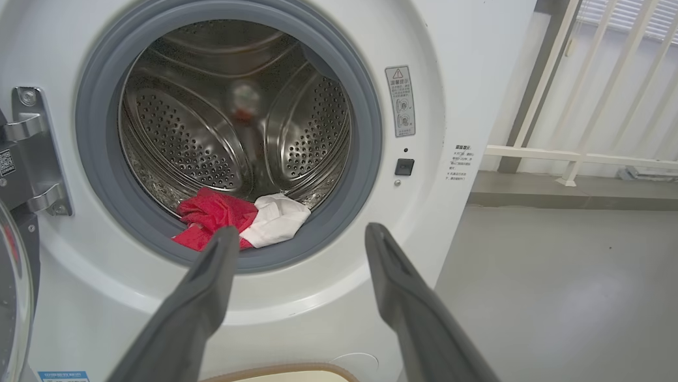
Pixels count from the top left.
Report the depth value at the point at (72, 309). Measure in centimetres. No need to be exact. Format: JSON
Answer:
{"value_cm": 35}
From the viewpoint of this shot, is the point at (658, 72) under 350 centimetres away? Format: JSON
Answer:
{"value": true}
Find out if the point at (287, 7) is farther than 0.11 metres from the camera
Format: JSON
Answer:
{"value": true}
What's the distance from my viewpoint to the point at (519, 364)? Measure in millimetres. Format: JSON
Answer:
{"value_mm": 702}
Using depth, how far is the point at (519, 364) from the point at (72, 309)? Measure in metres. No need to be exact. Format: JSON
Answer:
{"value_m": 0.82}
